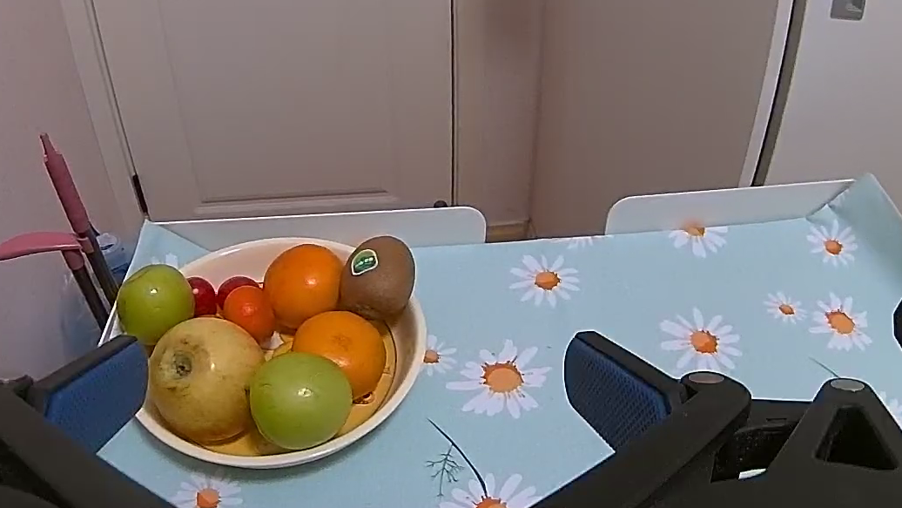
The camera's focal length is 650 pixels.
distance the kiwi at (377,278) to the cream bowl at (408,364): 5.8 cm
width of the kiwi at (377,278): 4.7 cm
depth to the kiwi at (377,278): 40.8 cm
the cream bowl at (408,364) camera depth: 39.0 cm
